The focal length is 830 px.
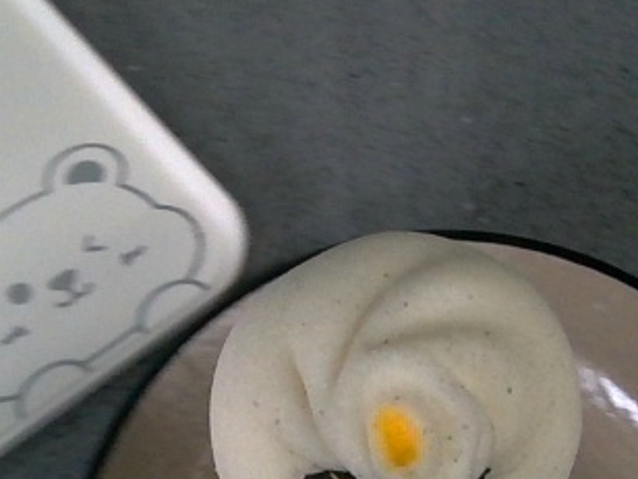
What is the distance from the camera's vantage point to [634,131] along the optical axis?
35.3 centimetres

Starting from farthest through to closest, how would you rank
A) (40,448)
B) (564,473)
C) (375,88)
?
(375,88)
(40,448)
(564,473)

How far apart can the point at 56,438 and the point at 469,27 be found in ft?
0.840

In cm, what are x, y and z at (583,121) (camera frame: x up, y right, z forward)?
(5.0, 11.3, 35.8)

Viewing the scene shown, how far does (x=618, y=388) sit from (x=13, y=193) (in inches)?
10.39

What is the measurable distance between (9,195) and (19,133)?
0.036 meters

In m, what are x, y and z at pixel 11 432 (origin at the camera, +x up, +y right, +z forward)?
(-0.068, -0.109, 0.289)

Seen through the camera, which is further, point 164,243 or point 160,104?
point 160,104

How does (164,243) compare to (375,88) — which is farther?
(375,88)

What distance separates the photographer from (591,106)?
362mm

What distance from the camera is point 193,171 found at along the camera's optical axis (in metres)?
0.350

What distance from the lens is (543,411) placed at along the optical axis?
0.103 meters

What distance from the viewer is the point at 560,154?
13.71 inches

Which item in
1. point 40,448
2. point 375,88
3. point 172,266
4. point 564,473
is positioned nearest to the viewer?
point 564,473

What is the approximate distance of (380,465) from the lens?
0.088 m

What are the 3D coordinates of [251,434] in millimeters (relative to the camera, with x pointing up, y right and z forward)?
(-25, -9, 106)

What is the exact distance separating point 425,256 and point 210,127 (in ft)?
0.902

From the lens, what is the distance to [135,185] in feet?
1.189

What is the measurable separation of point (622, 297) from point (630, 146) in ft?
0.374

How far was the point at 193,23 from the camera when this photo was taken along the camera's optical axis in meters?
0.413

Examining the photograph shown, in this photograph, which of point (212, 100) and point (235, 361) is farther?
point (212, 100)

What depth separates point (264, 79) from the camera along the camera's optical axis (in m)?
0.387
